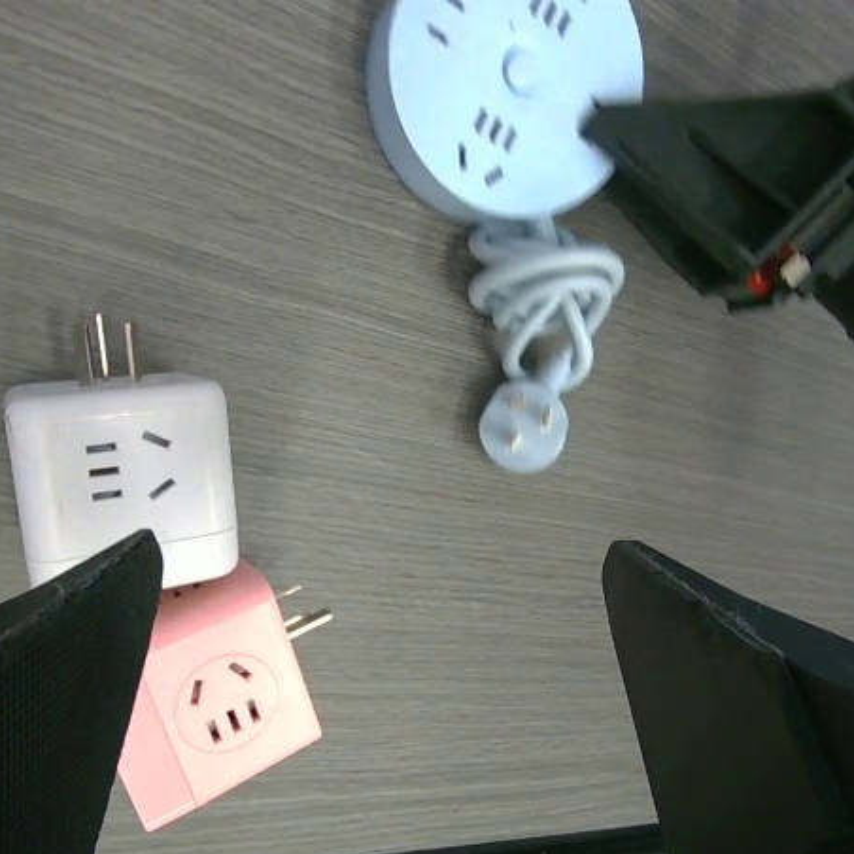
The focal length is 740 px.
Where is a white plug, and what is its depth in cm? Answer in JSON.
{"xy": [116, 454], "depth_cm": 19.3}
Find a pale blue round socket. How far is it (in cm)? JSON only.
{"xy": [524, 424], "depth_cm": 30.2}
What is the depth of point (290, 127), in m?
0.260
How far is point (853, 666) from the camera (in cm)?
8.2
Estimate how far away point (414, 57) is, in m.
0.248
